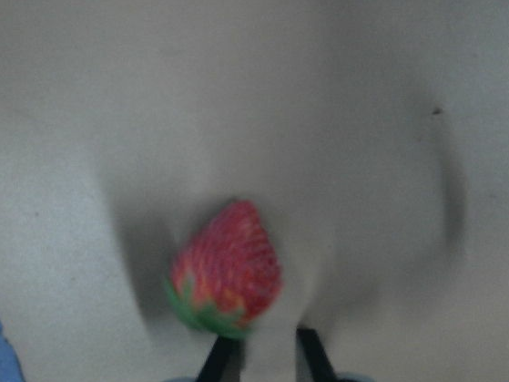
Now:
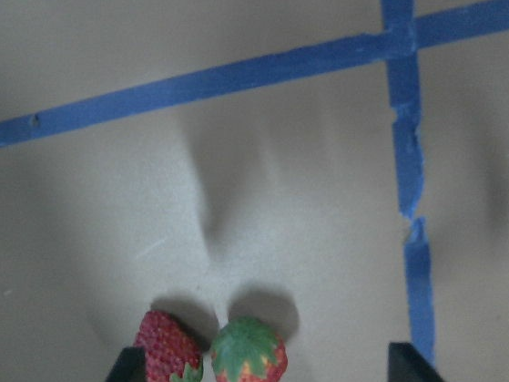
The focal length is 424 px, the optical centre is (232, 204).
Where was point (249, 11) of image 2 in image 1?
out of view
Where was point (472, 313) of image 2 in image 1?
[5, 214]
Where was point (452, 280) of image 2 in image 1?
out of view
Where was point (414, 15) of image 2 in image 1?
out of view
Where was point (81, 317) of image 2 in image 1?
out of view
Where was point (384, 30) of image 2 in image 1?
out of view
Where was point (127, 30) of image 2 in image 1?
out of view
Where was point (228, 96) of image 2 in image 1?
out of view
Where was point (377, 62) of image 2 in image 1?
out of view
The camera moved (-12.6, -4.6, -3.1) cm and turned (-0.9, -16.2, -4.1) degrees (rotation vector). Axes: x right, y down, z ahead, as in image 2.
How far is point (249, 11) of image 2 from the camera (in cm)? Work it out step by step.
Match in image 1: out of view, so can't triangulate
Depth by eye ≈ 14.1 cm
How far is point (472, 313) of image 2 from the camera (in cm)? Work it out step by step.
Match in image 1: (5, 214)
Lens distortion: small
With the camera's turn undone = (5, 214) rotated by (0.9, 16.2, 4.1) degrees = (142, 196)
Disparity in x = 142 - 472 = -330 px
Pixels from centre = 142 - 232 = -90 px
Depth = (focal length · move right - pixels from centre · move ahead) / disparity = (424 · (-12.6) - (-90) · (-3.1)) / (-330) = (-5342.4 - 279) / (-330) = -5621.4 / (-330) = 17.0 cm
